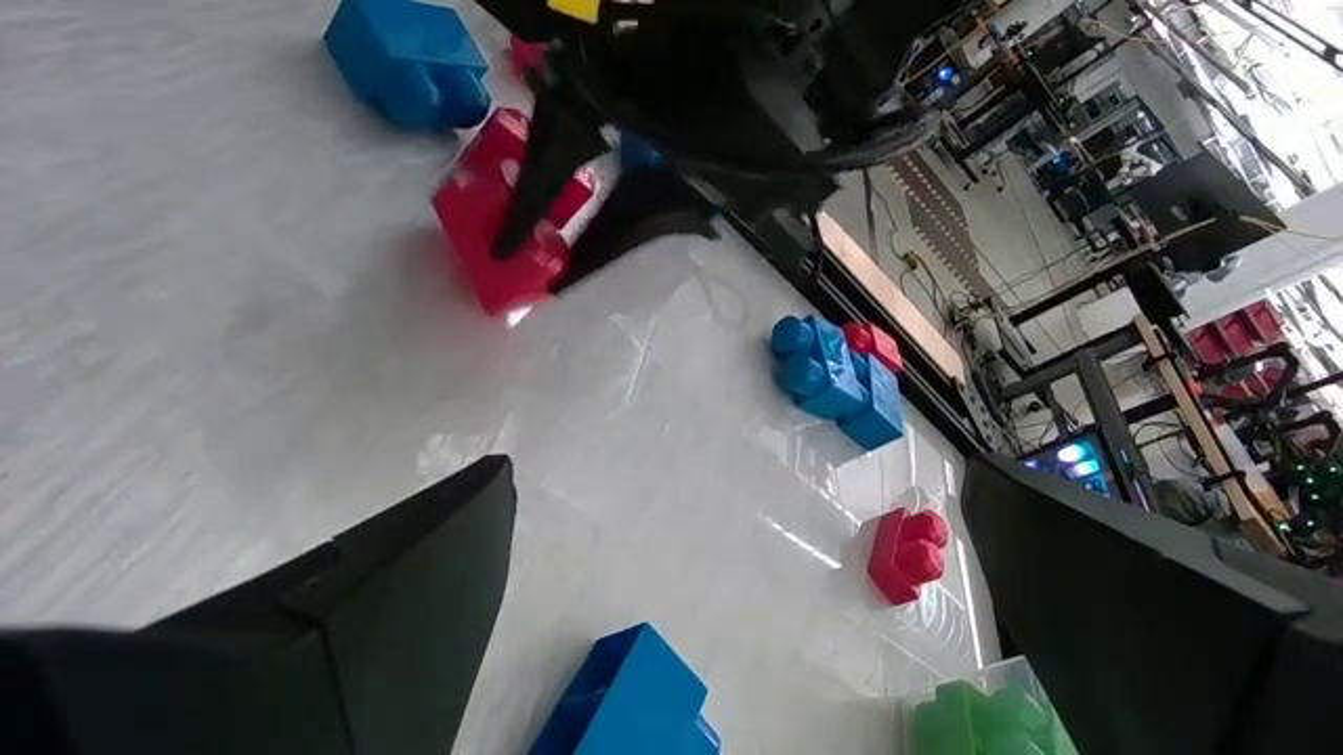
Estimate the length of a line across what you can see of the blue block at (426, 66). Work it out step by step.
Real size ≈ 7.0 cm
Edges: (336, 66), (485, 66)
Size in the image = 485 − 336 = 149 px
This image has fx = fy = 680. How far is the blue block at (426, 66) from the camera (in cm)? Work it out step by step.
Distance from the camera = focal length × real size / size in the image = 680 × 7.0 / 149 = 31.9 cm
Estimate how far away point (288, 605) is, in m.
0.060
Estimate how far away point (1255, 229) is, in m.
3.211
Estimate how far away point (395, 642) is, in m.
0.069
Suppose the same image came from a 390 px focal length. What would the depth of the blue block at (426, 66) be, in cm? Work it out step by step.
Distance from the camera = focal length × real size / size in the image = 390 × 7.0 / 149 = 18.3 cm
